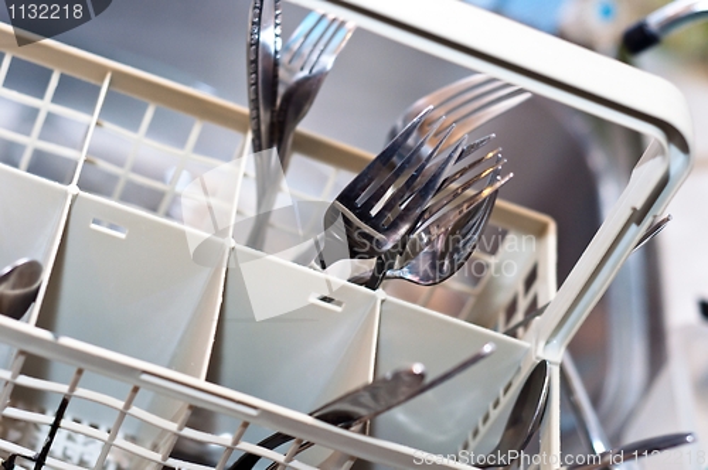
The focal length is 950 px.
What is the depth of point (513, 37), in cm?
30.1
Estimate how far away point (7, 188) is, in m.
0.381
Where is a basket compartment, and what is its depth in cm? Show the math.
Position in the image: (133, 286)
Edges: (63, 241), (211, 336)
Size in pixels = sqrt((211 - 63)**2 + (336 - 241)**2) = 176 px
Physical size ~ 7.5 cm
Depth = focal length * physical size / size in pixels = 950 * 7.5 / 176 = 40.5 cm
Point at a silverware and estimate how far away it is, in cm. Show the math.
Position in the image: (295, 102)
Edges: (247, 244), (326, 14)
Size in pixels = sqrt((326 - 247)**2 + (244 - 14)**2) = 243 px
Physical size ~ 11.5 cm
Depth = focal length * physical size / size in pixels = 950 * 11.5 / 243 = 45.0 cm
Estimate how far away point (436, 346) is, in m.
0.406
